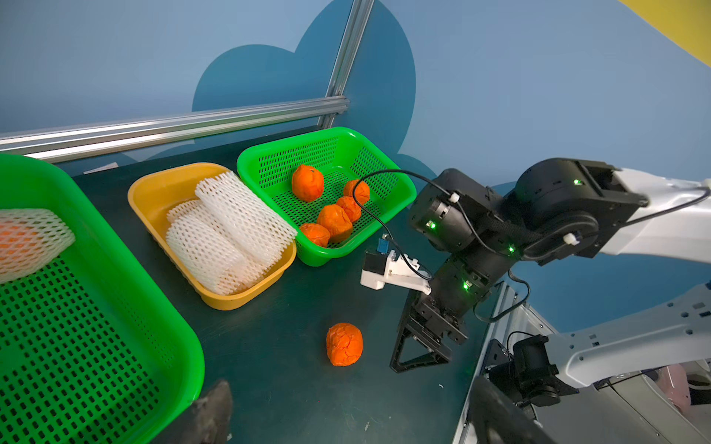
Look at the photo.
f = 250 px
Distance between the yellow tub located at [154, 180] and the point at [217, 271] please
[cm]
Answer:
20 centimeters
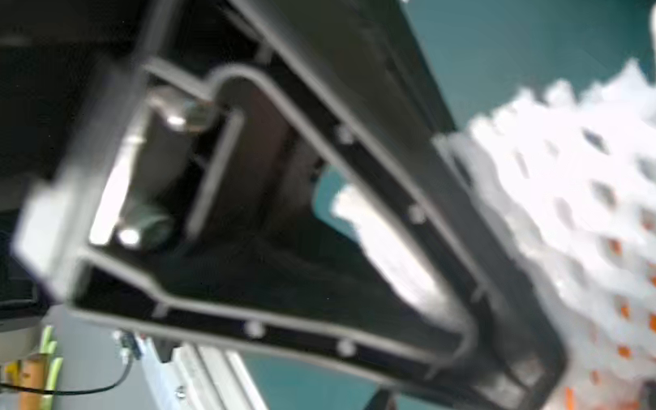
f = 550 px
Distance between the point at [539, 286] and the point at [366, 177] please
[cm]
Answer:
3 centimeters
